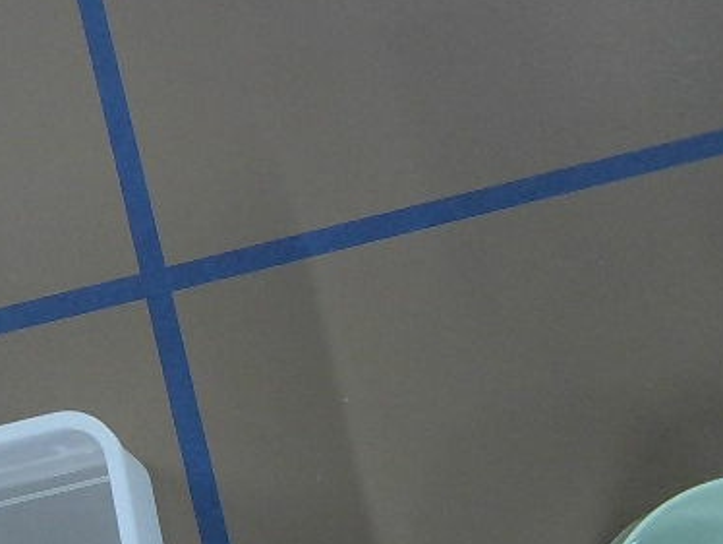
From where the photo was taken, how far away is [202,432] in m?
0.327

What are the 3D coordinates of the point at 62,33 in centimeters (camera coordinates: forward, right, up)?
(35.3, -11.9, 9.5)

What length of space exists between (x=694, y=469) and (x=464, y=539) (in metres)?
0.089

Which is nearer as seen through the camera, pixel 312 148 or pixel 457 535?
pixel 457 535

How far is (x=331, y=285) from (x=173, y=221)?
66 mm

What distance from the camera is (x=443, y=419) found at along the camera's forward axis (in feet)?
1.101

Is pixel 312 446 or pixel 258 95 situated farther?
pixel 258 95

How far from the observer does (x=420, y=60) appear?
14.31 inches

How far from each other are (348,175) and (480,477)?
0.124 m

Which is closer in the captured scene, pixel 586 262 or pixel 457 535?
pixel 457 535

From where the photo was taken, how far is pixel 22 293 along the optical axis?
1.086 ft

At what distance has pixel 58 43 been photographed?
1.155 ft

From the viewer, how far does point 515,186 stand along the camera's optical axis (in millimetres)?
356

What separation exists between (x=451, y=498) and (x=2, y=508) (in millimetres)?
163

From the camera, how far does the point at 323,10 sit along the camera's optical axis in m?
0.364

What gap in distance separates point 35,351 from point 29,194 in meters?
0.061

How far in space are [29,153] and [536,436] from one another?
0.724 feet

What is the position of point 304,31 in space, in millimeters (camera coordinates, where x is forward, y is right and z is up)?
(362, -23, 96)

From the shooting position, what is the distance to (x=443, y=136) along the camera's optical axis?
0.358 meters

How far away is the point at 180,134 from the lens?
0.349m

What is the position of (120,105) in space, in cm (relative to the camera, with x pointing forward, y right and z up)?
(34.9, -9.5, 6.6)
